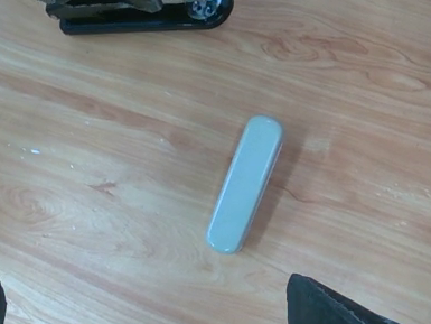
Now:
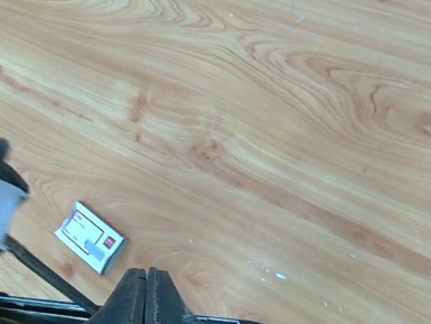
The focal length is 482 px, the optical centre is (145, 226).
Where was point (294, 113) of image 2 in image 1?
[28, 11]
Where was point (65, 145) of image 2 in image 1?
out of view
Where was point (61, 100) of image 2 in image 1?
out of view
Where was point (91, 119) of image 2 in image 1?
out of view
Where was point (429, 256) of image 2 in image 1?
[140, 112]
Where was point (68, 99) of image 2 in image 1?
out of view
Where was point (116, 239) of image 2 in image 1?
out of view
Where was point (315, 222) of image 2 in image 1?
[55, 101]
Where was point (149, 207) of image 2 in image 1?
out of view
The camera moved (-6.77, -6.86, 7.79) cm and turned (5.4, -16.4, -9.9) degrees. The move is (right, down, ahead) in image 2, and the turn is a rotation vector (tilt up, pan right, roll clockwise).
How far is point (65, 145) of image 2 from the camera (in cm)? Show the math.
In image 1: out of view, so can't triangulate
Depth by eye ≈ 49.5 cm
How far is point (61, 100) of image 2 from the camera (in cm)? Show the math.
In image 1: out of view, so can't triangulate
Depth by eye ≈ 51.1 cm
